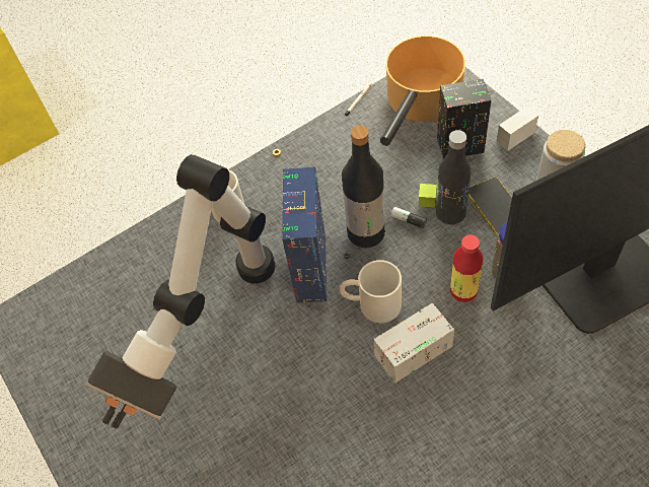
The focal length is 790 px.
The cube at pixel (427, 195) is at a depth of 5.2 ft.
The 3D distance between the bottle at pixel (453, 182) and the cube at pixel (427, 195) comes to 0.4 ft.
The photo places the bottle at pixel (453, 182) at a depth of 4.8 ft.
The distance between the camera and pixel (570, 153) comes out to 4.8 ft.
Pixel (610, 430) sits 4.3 ft from the camera.
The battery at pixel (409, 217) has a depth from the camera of 5.1 ft.
